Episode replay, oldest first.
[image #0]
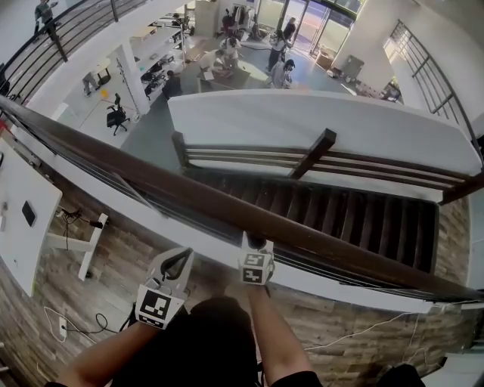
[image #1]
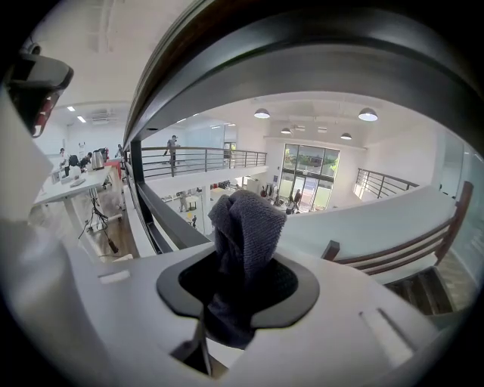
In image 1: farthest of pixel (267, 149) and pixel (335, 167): Pixel (267, 149).
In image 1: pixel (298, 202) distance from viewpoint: 7.28 meters.
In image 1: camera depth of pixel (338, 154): 5.15 meters.
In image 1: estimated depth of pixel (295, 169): 6.93 meters.
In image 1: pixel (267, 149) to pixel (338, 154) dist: 4.43 meters.
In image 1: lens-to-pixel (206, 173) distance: 3.88 meters.
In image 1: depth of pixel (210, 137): 6.07 meters.
